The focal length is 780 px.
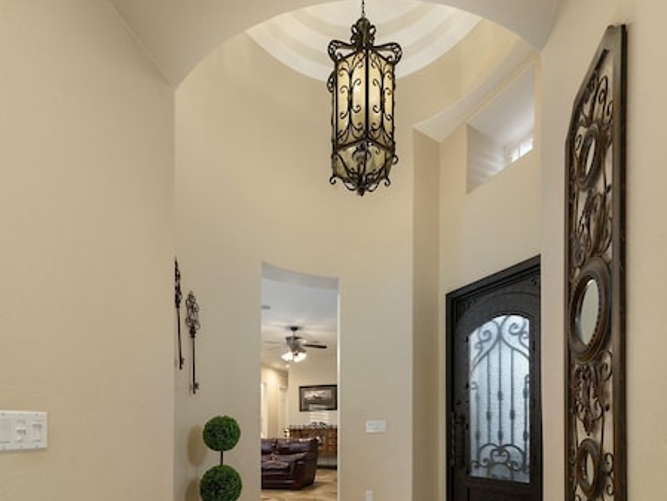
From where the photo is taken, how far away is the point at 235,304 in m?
6.11

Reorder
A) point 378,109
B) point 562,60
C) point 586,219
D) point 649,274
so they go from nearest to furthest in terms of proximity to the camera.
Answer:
point 649,274, point 586,219, point 562,60, point 378,109

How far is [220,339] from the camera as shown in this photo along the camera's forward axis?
5.87 meters

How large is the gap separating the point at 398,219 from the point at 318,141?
3.45 feet

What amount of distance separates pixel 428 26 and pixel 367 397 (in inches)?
138

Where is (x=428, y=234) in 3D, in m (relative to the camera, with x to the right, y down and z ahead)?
(0.91, -0.16, 7.50)

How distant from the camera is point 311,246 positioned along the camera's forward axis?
7164 millimetres

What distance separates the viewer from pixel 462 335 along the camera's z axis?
23.1ft

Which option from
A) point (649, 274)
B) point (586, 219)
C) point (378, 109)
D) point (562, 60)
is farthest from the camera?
point (378, 109)

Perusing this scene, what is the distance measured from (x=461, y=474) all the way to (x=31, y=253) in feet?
18.4

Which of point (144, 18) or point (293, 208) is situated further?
point (293, 208)

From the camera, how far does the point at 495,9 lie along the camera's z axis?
2787 mm

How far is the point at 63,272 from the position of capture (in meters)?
2.15

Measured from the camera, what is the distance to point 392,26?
7.34m

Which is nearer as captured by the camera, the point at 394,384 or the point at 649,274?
the point at 649,274

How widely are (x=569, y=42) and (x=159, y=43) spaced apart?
4.72 ft

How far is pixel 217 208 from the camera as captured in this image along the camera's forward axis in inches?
231

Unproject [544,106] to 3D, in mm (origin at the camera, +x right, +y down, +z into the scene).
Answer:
(741, -507, 2745)

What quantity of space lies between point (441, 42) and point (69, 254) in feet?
18.4

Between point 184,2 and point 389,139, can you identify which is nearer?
point 184,2

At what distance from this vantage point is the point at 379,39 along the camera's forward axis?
7.41 m

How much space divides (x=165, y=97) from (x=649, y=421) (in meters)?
2.22

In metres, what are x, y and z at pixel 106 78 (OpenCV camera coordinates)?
(-0.73, -0.55, 2.49)
